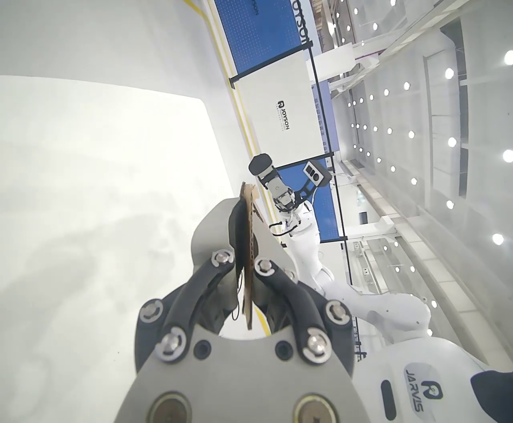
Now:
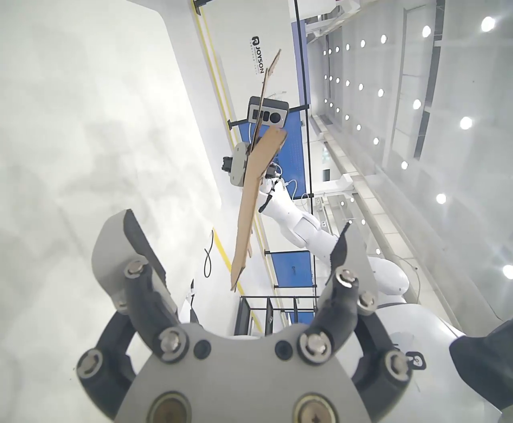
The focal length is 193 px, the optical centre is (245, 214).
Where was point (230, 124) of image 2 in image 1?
hidden
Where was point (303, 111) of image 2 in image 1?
[328, 158]
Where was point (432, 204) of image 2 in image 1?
[489, 246]
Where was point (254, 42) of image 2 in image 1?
[279, 105]
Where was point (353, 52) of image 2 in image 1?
[377, 101]
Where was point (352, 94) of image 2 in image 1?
[381, 138]
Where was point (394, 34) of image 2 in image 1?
[417, 80]
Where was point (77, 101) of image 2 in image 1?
[144, 160]
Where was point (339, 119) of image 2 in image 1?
[371, 162]
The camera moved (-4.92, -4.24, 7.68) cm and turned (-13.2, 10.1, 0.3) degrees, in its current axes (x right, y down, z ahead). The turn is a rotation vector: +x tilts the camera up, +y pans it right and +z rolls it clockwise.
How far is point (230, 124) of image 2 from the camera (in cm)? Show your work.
In image 1: hidden, so can't triangulate
Depth: about 287.5 cm
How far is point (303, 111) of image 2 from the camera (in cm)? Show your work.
In image 1: (328, 158)
Lens distortion: small
Corrected for the turn = (328, 158) rotated by (13.2, -10.1, -0.3) degrees = (296, 110)
Shift in x = 296 - 303 = -7 px, too small to triangulate
Depth: about 272.9 cm
